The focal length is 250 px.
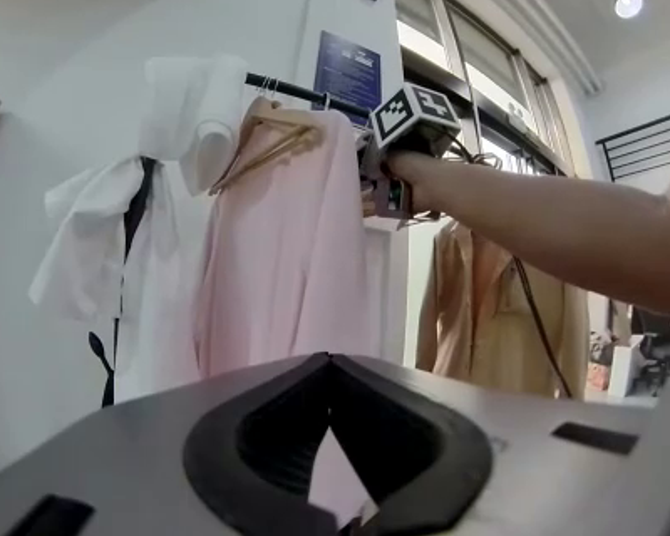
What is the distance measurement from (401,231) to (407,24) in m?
2.443

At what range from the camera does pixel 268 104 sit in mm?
398

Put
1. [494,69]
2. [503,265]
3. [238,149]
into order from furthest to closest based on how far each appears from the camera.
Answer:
1. [494,69]
2. [503,265]
3. [238,149]

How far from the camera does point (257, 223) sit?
0.391m

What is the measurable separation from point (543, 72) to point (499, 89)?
2.283 meters

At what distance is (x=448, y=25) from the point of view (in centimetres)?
184.8

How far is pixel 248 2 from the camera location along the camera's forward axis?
70.8 cm

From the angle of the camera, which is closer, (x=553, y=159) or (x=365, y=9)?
(x=365, y=9)

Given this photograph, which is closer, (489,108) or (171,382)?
(171,382)

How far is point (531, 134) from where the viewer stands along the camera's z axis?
87.48 inches

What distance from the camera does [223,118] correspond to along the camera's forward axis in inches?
12.58

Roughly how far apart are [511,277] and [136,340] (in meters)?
0.854

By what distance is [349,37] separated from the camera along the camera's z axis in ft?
2.916

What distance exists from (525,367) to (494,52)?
13.567ft

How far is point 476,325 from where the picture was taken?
27.41 inches

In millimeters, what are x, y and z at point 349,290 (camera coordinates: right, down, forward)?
(14, 23, 255)

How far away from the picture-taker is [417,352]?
912 mm

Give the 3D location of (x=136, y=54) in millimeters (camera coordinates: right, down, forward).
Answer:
(-709, -729, 552)

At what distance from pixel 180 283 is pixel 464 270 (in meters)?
0.764

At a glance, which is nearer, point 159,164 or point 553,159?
point 159,164

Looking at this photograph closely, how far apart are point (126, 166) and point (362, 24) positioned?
1.335 metres

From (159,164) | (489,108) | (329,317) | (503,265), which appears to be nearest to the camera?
(329,317)

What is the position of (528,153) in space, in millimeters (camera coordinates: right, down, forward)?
(2234, -1236, 2297)
